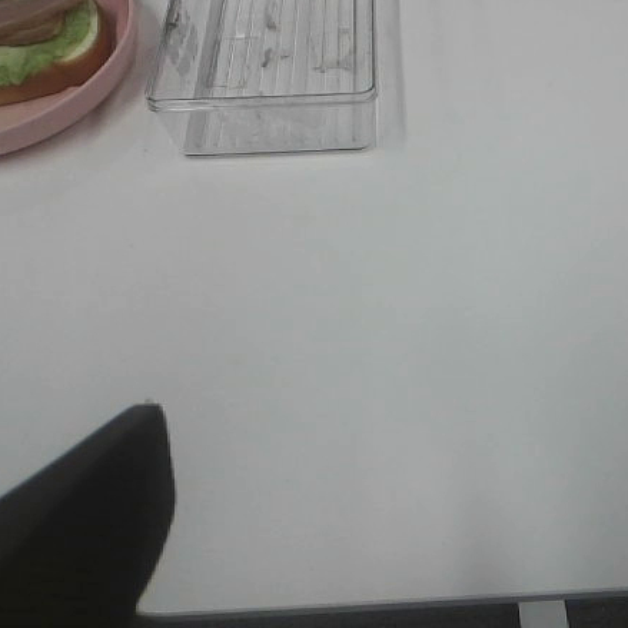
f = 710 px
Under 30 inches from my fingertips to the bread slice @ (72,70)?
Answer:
yes
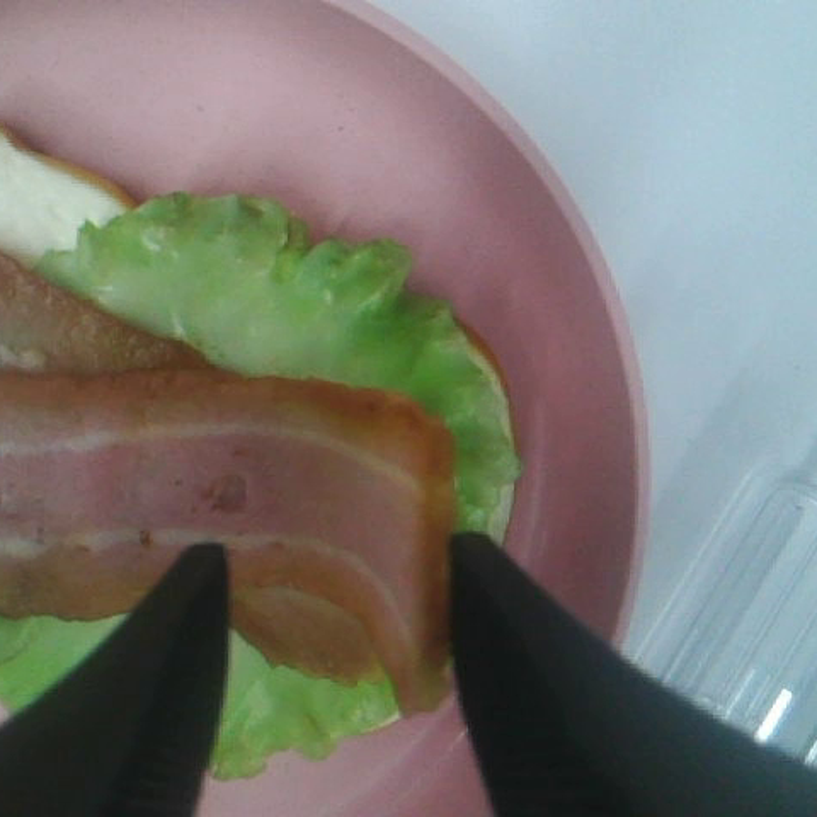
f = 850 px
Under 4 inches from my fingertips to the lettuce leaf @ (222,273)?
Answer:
yes
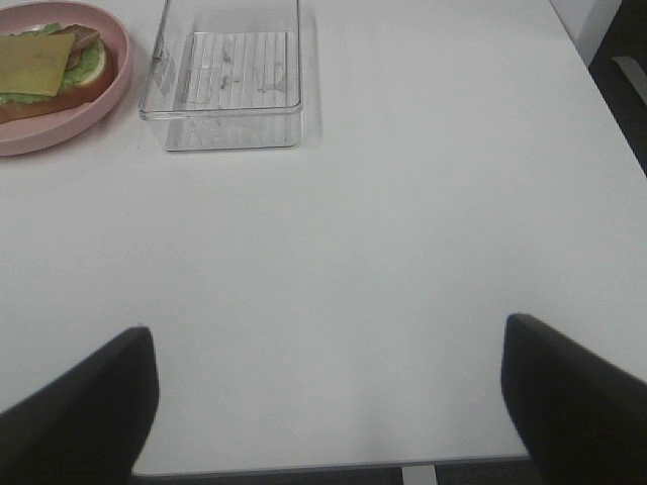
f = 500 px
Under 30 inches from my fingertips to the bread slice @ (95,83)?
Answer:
yes
